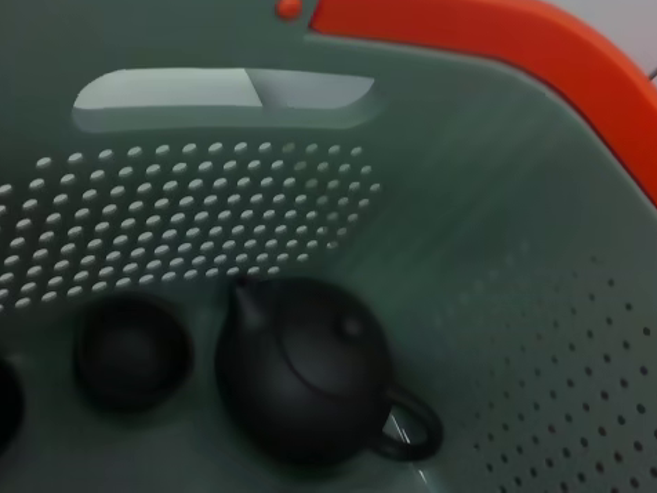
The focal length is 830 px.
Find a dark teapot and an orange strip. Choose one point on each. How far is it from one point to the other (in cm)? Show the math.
Dark teapot: pixel (309, 388), depth ≈ 32.3 cm
Orange strip: pixel (370, 2), depth ≈ 26.1 cm
Gap in the image plane ≈ 13.8 cm
Depth gap = 32.3 - 26.1 = 6.2 cm
Straight-line distance = sqrt(gap in the image plane^2 + depth gap^2) = sqrt(13.8^2 + 6.2^2) = 15.1 cm
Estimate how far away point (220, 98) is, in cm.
48.4
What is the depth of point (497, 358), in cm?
35.8
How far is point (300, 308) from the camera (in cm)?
34.9
